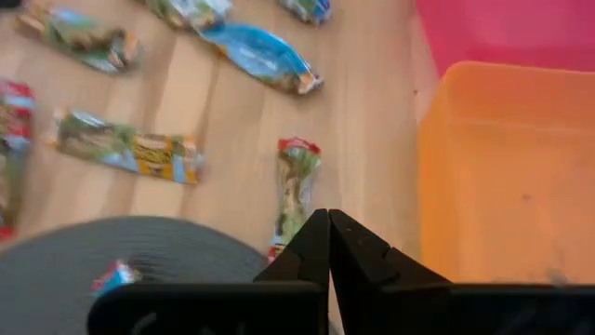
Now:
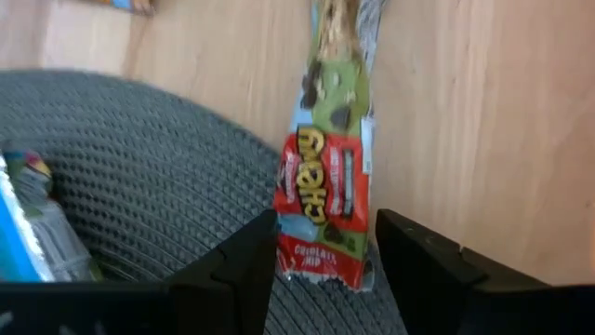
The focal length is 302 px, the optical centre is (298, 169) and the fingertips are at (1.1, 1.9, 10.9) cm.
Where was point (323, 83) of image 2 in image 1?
[287, 225]
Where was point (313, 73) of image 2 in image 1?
[281, 220]
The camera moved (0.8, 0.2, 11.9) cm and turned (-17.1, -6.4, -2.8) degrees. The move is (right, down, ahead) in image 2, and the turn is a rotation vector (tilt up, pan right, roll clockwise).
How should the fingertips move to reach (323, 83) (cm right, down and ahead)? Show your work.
Same point in image 1: (287, 225)
Lens distortion: small
With the camera's turn undone = (287, 225) rotated by (17.1, 6.4, 2.8) degrees = (320, 134)
Parallax in y = 134 - 83 = 51 px
Pixels from centre = 134 - 169 = -35 px
Depth = (focal length * move down - pixels from centre * move ahead) / parallax = (302 * 0.2 - (-35) * 11.9) / 51 = (60.4 - (-416.5)) / 51 = 476.9 / 51 = 9.4 cm
Right of the camera = (x - centre x) * depth / focal length = (323 - 298) * 9.4 / 302 = 0.8 cm
Down from the camera = (y - centre y) * depth / focal length = (83 - 169) * 9.4 / 302 = -2.7 cm
From the fingertips = (right, down, depth) - fingertips = (0.8, -2.7, 9.4) - (1.1, 1.9, 10.9) = (-0.3, -4.6, -1.5) cm
Between the fingers? no
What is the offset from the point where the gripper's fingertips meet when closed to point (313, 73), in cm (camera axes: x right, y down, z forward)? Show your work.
Same point in image 1: (281, 220)
Lens distortion: small
With the camera's turn undone = (281, 220) rotated by (17.1, 6.4, 2.8) degrees = (315, 129)
Parallax in y = 129 - 73 = 56 px
Pixels from centre = 129 - 169 = -40 px
Depth = (focal length * move down - pixels from centre * move ahead) / parallax = (302 * 0.2 - (-40) * 11.9) / 56 = (60.4 - (-476)) / 56 = 536.4 / 56 = 9.6 cm
Right of the camera = (x - centre x) * depth / focal length = (313 - 298) * 9.6 / 302 = 0.5 cm
Down from the camera = (y - centre y) * depth / focal length = (73 - 169) * 9.6 / 302 = -3.1 cm
From the fingertips = (right, down, depth) - fingertips = (0.5, -3.1, 9.6) - (1.1, 1.9, 10.9) = (-0.6, -5.0, -1.3) cm
Between the fingers? no
